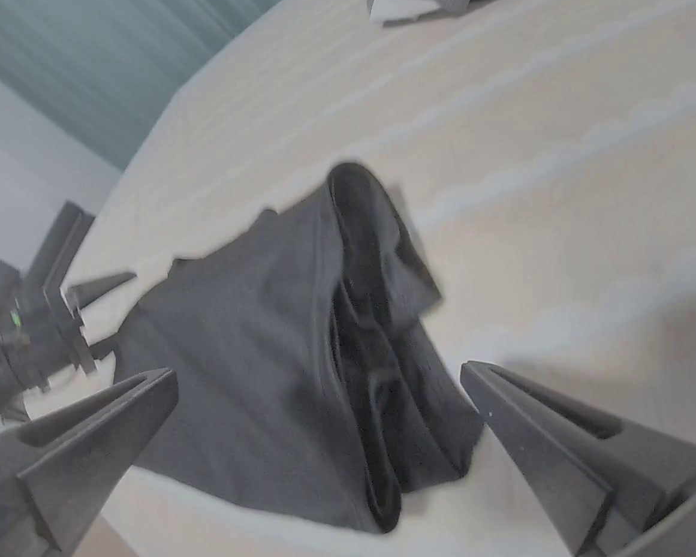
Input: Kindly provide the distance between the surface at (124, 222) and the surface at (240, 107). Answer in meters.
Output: 0.366
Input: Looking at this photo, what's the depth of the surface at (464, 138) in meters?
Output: 0.169
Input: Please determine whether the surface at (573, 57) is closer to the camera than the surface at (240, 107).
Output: Yes
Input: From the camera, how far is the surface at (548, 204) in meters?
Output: 0.129
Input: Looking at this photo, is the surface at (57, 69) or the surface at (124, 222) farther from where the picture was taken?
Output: surface at (57, 69)
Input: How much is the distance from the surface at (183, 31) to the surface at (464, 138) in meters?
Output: 1.808
